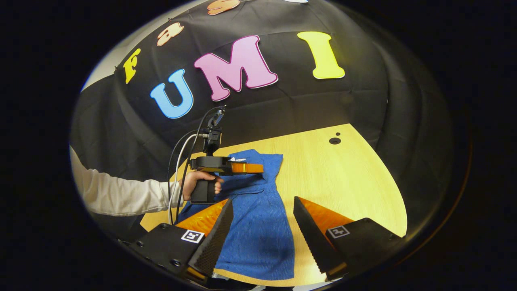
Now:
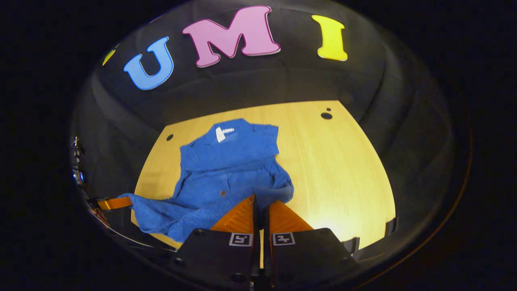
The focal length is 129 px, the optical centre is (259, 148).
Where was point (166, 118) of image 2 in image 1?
[192, 147]
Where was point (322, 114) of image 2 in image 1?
[330, 140]
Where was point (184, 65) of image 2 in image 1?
[202, 98]
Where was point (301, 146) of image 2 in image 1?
[304, 173]
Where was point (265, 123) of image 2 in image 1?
[273, 153]
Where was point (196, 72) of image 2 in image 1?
[213, 105]
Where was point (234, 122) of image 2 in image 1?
[246, 153]
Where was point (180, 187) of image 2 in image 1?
[190, 204]
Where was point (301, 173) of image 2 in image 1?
hidden
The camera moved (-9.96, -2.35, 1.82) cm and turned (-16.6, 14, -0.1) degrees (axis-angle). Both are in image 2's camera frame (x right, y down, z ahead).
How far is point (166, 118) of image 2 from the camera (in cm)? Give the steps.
In image 1: (192, 147)
Lens distortion: too large to triangulate
Depth ≈ 66.5 cm
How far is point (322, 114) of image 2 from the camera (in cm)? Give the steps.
In image 1: (330, 140)
Lens distortion: too large to triangulate
Depth ≈ 52.6 cm
